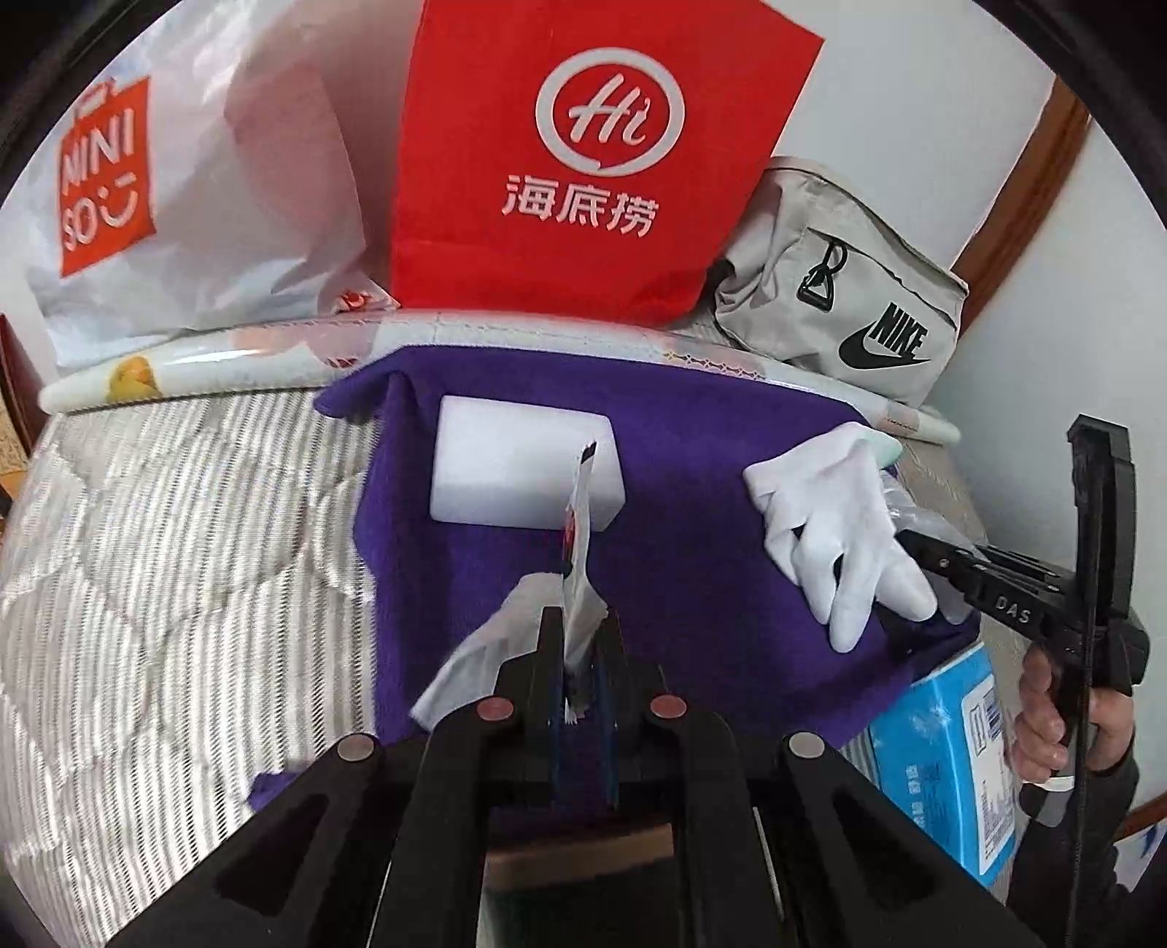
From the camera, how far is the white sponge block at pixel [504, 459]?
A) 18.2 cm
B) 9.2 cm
A) 18.2 cm

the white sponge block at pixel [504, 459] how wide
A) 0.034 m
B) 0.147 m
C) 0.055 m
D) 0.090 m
C) 0.055 m

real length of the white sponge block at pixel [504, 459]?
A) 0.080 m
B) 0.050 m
A) 0.080 m

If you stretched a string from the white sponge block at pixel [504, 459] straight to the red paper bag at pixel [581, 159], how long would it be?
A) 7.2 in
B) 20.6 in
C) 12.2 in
A) 7.2 in

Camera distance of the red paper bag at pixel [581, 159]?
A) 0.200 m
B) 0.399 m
A) 0.200 m

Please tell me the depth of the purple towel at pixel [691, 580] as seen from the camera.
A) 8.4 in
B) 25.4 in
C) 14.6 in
A) 8.4 in

